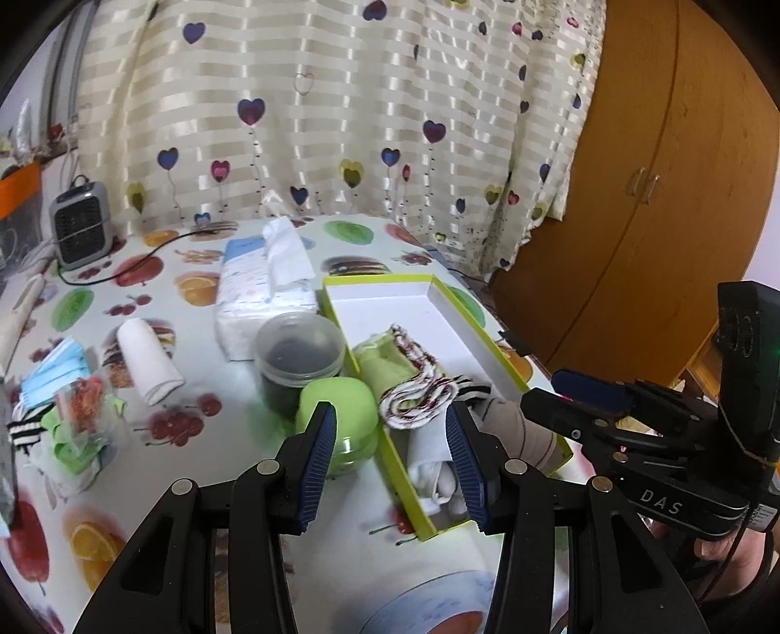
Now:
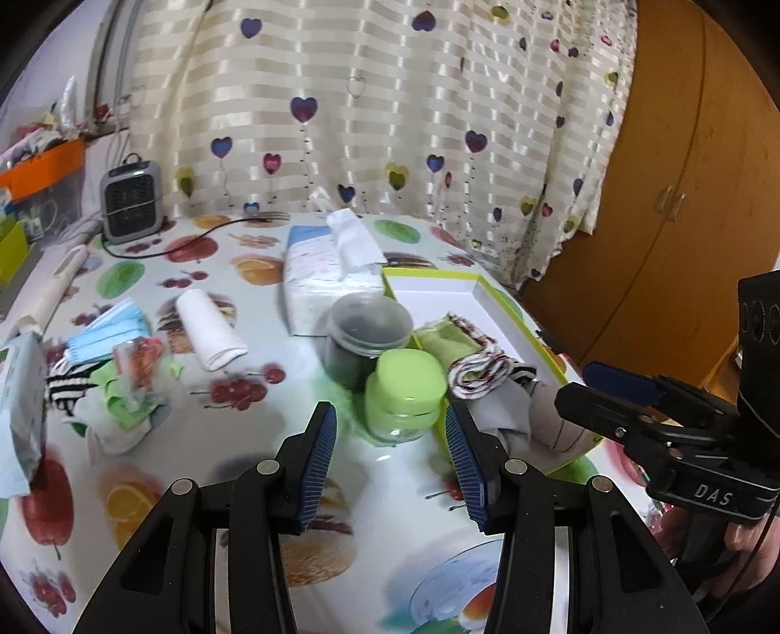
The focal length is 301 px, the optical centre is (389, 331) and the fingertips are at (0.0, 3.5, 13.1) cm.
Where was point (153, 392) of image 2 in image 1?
[97, 433]
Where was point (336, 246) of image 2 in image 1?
[266, 262]
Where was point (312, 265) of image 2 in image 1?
[239, 286]
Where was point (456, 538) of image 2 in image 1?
[403, 574]
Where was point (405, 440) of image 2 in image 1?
[344, 473]
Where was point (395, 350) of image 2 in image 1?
[321, 380]
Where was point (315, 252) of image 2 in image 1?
[245, 270]
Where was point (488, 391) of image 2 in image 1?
[430, 419]
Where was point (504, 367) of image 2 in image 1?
[447, 391]
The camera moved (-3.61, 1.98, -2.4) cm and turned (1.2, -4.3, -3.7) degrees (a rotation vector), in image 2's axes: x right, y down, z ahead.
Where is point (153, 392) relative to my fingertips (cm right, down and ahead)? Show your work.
In image 1: (97, 433)
Lens distortion: too large to triangulate
Estimated depth ≈ 17.1 cm
Right of the camera ≈ -17.7 cm
Down from the camera ≈ 4.6 cm
From the fingertips = (right, down, depth) − fingertips = (-17.7, 4.6, 17.1) − (0.0, 3.5, 13.1) = (-17.7, 1.1, 4.0) cm
If I closed now, would that point be between the fingertips? no
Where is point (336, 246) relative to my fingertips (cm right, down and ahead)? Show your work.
In image 1: (266, 262)
Lens distortion: too large to triangulate
Estimated depth ≈ 28.9 cm
Right of the camera ≈ -5.3 cm
Down from the camera ≈ -8.5 cm
From the fingertips = (right, down, depth) − fingertips = (-5.3, -8.5, 28.9) − (0.0, 3.5, 13.1) = (-5.3, -12.0, 15.8) cm
If I closed now, would that point be between the fingertips? no
